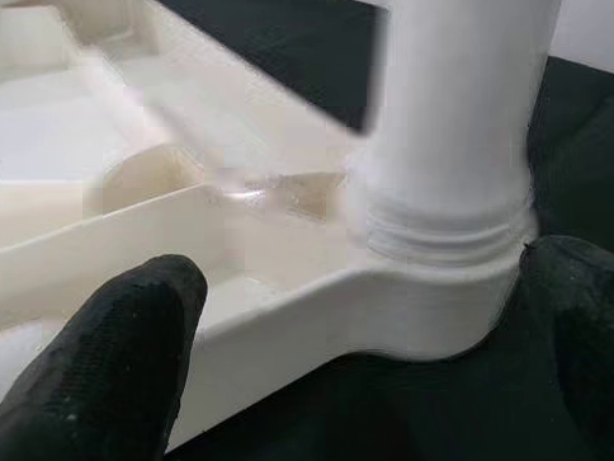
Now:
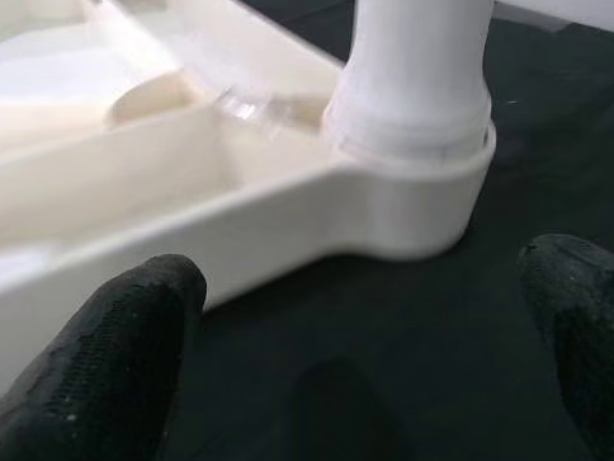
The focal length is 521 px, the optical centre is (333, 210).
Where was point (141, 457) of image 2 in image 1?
on the gripper
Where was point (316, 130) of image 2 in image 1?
[329, 217]
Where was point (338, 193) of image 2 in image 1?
[358, 297]
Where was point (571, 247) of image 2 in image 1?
on the gripper
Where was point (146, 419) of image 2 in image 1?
on the gripper
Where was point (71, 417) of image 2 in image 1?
on the gripper
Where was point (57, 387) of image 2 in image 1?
on the gripper
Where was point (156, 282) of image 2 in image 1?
on the gripper
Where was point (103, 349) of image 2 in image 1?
on the gripper
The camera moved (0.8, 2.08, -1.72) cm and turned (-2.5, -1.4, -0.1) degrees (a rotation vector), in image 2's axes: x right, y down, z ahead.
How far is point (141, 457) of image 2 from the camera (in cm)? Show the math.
Match in image 1: it moves with the camera, so can't triangulate
Depth by eye ≈ 6.9 cm
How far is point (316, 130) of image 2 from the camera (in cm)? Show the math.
Match in image 1: (329, 217)
Lens distortion: small
With the camera's turn undone = (329, 217) rotated by (2.5, 1.4, 0.1) degrees = (342, 194)
Disparity in y = 194 − 130 = 64 px
Pixels from centre = 194 − 210 = -16 px
Depth = (focal length × move down − pixels from centre × move ahead) ÷ disparity = (521 × 2.08 − (-16) × (-1.72)) ÷ 64 = (1083.68 − 27.52) ÷ 64 = 1056.16 ÷ 64 = 16.5 cm
